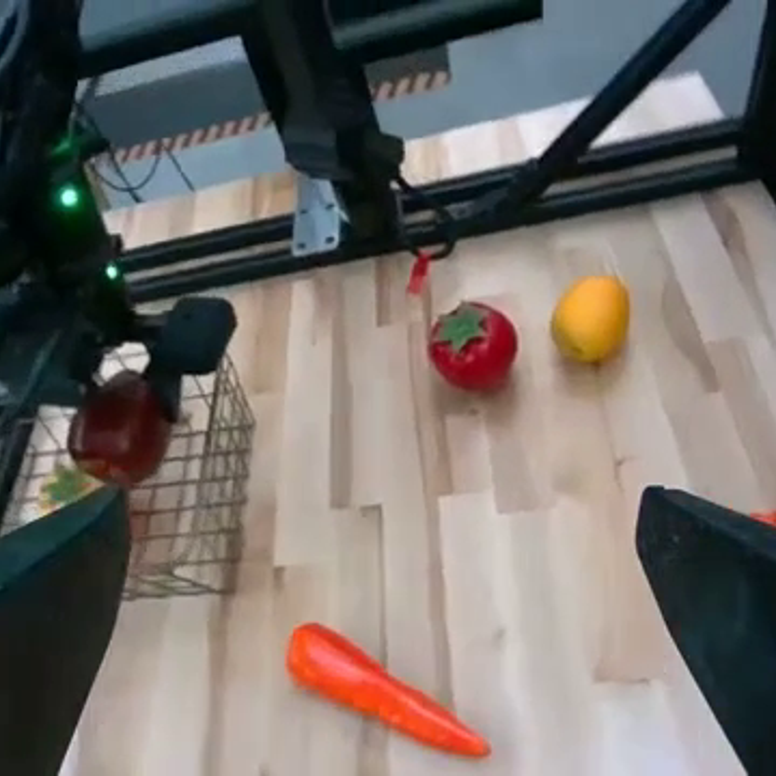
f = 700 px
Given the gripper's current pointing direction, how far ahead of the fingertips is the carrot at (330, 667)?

10.6 inches or so.

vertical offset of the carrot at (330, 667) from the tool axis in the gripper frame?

It's 10.5 inches down.

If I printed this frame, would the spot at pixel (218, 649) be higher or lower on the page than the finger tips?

The spot at pixel (218, 649) is lower in the frame.

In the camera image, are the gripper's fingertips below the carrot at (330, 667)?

No.

